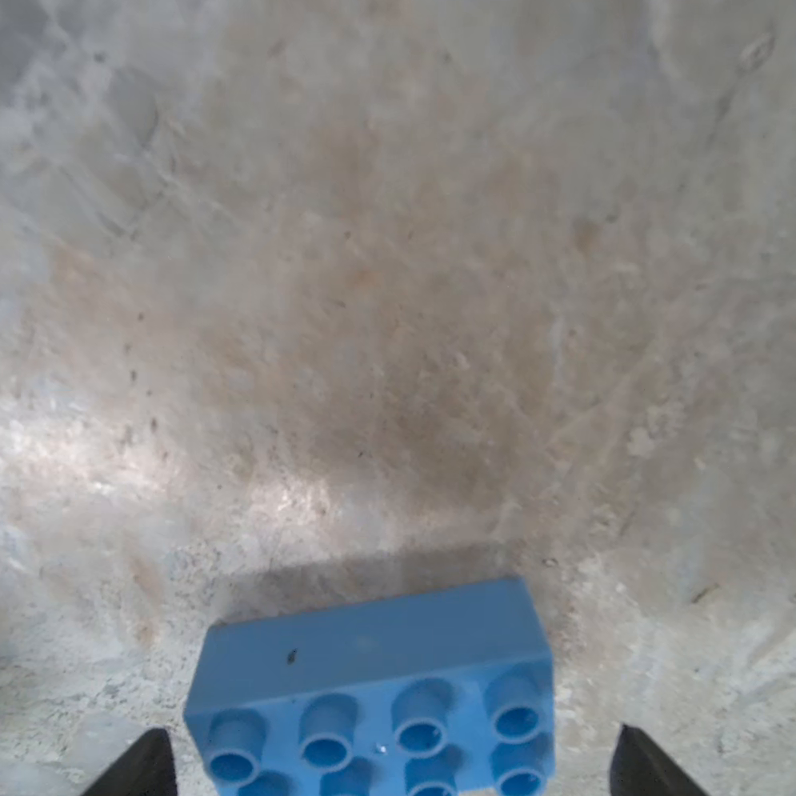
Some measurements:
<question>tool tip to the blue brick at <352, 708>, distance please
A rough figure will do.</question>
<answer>approx. 1 centimeter</answer>
